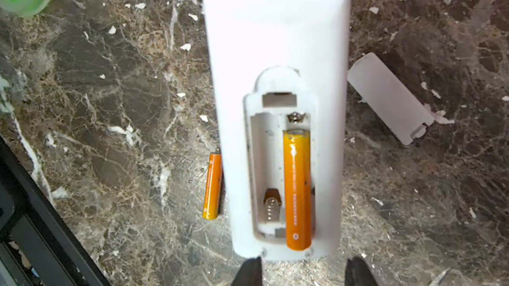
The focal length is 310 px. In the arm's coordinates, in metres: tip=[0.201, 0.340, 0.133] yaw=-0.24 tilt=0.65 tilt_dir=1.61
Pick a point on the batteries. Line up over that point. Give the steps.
Batteries: at (298, 190)
Going straight down, the gripper lands at: (313, 246)
Gap right in the image: about -0.004 m
Gap up in the image: about 0.022 m
Image right, in the arm's axes = (cos(yaw), sin(yaw)) = (cos(-0.24), sin(-0.24)) = (0.971, -0.238)
Image up, in the arm's axes = (-sin(yaw), cos(yaw)) = (0.238, 0.971)
Move = gap right * image right + gap up * image up = -0.004 * (0.971, -0.238) + 0.022 * (0.238, 0.971) = (0.001, 0.022) m
Goal = tip + move = (0.201, 0.340) + (0.001, 0.022) = (0.202, 0.362) m
Distance to move = sqrt(0.001^2 + 0.022^2) = 0.022 m
Lined up already (within 0.02 m)? 0.022 >= 0.02, so no
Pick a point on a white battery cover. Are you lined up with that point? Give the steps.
White battery cover: at (389, 98)
Going straight down, the gripper lands at: (313, 246)
Gap right in the image: about 0.038 m
Gap up in the image: about 0.066 m
Image right, in the arm's axes = (cos(yaw), sin(yaw)) = (cos(-0.24), sin(-0.24)) = (0.971, -0.238)
Image up, in the arm's axes = (-sin(yaw), cos(yaw)) = (0.238, 0.971)
Move = gap right * image right + gap up * image up = 0.038 * (0.971, -0.238) + 0.066 * (0.238, 0.971) = (0.053, 0.055) m
Goal = tip + move = (0.201, 0.340) + (0.053, 0.055) = (0.254, 0.395) m
Distance to move = sqrt(0.053^2 + 0.055^2) = 0.076 m
Lined up (within 0.02 m)? 0.076 >= 0.02, so no
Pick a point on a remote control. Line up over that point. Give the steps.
Remote control: at (273, 3)
Going straight down, the gripper lands at: (313, 246)
Gap right in the image: about -0.006 m
Gap up in the image: about 0.078 m
Image right, in the arm's axes = (cos(yaw), sin(yaw)) = (cos(-0.24), sin(-0.24)) = (0.971, -0.238)
Image up, in the arm's axes = (-sin(yaw), cos(yaw)) = (0.238, 0.971)
Move = gap right * image right + gap up * image up = -0.006 * (0.971, -0.238) + 0.078 * (0.238, 0.971) = (0.013, 0.077) m
Goal = tip + move = (0.201, 0.340) + (0.013, 0.077) = (0.214, 0.417) m
Distance to move = sqrt(0.013^2 + 0.077^2) = 0.078 m
Lined up already (within 0.02 m)? 0.078 >= 0.02, so no
